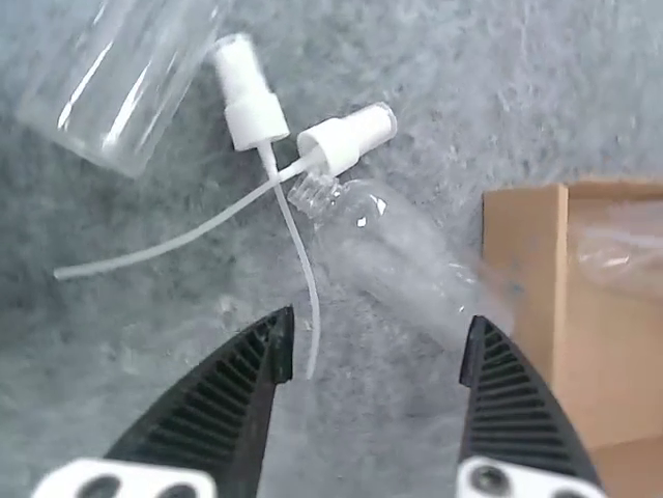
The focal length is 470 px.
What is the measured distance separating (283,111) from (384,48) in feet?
0.208

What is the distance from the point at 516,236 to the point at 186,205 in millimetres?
155

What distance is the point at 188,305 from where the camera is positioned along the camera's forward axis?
20.1cm

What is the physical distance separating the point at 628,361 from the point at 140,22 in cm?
32.5

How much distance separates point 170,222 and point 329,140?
77mm

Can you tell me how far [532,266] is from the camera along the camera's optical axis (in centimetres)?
21.8

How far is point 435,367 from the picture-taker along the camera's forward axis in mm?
243

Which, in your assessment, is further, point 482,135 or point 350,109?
point 482,135

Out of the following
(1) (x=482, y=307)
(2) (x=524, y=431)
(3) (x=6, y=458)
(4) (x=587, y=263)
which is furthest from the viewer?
(4) (x=587, y=263)

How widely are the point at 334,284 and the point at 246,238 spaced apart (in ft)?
0.155

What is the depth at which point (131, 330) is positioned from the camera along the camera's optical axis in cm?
19.4

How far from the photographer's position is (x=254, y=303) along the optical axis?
0.210 meters

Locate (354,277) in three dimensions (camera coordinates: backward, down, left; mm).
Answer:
(-227, 14, -6)

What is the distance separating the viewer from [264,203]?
0.694 feet

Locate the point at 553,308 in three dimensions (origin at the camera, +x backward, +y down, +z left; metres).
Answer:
(-0.206, 0.026, -0.093)

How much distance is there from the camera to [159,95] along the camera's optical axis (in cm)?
19.5

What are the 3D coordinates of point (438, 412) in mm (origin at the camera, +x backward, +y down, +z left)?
(-245, 85, -51)

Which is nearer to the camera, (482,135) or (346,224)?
(346,224)

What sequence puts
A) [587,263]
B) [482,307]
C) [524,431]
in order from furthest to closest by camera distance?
[587,263]
[482,307]
[524,431]

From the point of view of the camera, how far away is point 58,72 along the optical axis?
182mm

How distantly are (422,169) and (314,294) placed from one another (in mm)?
85

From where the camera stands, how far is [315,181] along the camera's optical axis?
21.2cm

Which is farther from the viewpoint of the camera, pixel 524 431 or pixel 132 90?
pixel 132 90
